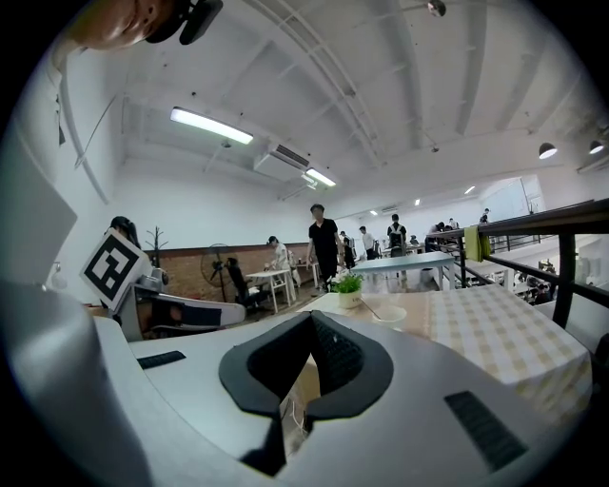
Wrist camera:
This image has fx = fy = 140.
Q1. Pick the farther one: the spot at pixel (331, 153) or the spot at pixel (399, 187).
A1. the spot at pixel (399, 187)

Q2. Find the depth of the spot at pixel (293, 177). Give it in meters.
A2. 3.00m

Q3. Please give distance of the spot at pixel (239, 219) from the spot at pixel (331, 153). Give it in meters.
A3. 2.78m

Q4. How much distance separates the camera from the spot at pixel (265, 262), in meters?
A4. 3.54m

Q5. Distance from camera to the spot at pixel (239, 219): does it exceed 7.7m?
A5. no

Q6. Which is the more faraway one, the spot at pixel (284, 184) or the spot at pixel (250, 201)?
A6. the spot at pixel (284, 184)

Q7. What is the distance between the spot at pixel (399, 187) and the spot at pixel (265, 262), measured point to point, in meters?
A7. 4.42m

Q8. Find the real distance, not the image one, between the spot at pixel (293, 177) and the spot at pixel (250, 201). Give it in meters.
A8. 1.25m

